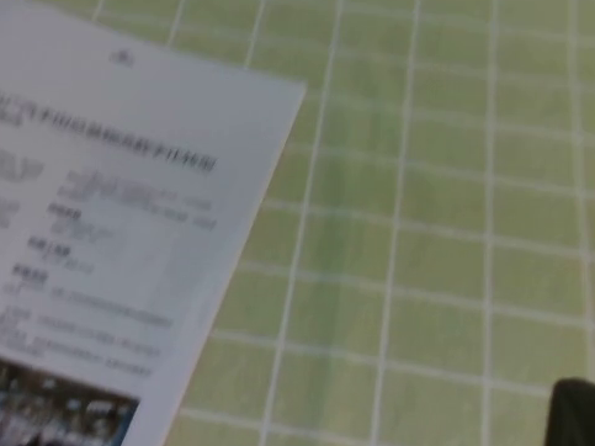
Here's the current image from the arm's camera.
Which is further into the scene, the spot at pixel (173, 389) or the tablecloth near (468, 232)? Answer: The tablecloth near (468, 232).
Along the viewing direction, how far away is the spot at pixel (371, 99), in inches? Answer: I'd say 17.3 in.
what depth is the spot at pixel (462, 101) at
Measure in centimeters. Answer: About 44.2 cm from the camera.
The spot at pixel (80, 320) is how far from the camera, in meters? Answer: About 0.350 m from the camera.
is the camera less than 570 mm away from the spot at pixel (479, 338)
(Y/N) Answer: Y
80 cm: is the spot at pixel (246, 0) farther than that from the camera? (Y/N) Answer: N
